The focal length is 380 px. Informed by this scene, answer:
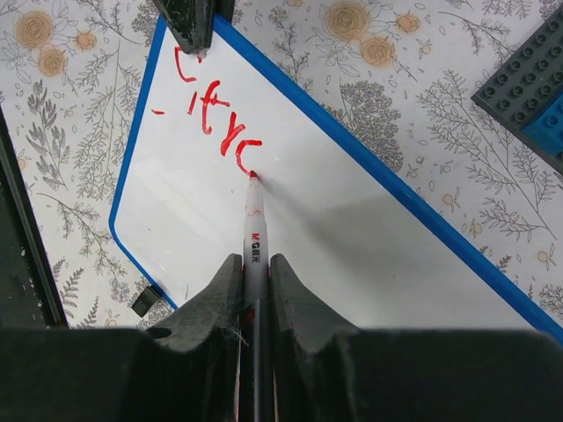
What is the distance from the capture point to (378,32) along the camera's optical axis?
35.2 centimetres

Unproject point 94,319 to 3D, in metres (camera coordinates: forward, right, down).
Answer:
(0.321, -0.164, 0.095)

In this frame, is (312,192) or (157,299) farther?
(157,299)

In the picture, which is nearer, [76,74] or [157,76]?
[157,76]

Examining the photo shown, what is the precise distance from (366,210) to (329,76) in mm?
223

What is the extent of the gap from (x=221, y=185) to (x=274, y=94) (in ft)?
0.21

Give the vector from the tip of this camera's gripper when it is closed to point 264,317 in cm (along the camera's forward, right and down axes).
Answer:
(-3.2, 0.4, 1.3)

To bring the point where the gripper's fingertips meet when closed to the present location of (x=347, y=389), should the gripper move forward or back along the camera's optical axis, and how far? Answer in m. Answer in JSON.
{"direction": "back", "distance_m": 0.115}

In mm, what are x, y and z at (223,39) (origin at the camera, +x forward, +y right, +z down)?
(163, -25, -74)

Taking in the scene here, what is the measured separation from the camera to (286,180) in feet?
0.58

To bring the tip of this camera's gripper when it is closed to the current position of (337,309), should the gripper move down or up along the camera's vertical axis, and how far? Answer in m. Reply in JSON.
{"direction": "down", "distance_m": 0.030}

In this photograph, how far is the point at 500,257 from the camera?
1.064 feet

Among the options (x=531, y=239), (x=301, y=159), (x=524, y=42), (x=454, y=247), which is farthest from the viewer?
(x=524, y=42)

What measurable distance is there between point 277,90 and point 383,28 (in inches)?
9.63

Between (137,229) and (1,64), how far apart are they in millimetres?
243

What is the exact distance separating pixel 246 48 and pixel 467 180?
0.816 ft

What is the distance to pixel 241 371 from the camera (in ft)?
0.34

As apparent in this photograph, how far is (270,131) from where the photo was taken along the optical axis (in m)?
0.17

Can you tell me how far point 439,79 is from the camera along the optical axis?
345 mm

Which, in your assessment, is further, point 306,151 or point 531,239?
point 531,239

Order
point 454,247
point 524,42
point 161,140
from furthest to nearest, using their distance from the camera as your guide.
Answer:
1. point 524,42
2. point 161,140
3. point 454,247

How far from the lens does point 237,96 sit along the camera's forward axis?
6.76 inches

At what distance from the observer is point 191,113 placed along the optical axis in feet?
0.63

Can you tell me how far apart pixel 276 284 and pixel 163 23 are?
14.1cm

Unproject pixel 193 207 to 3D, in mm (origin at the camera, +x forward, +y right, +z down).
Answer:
(226, -53, -2)

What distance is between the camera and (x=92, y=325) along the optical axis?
12.62 inches

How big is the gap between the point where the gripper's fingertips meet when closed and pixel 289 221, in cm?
4.4
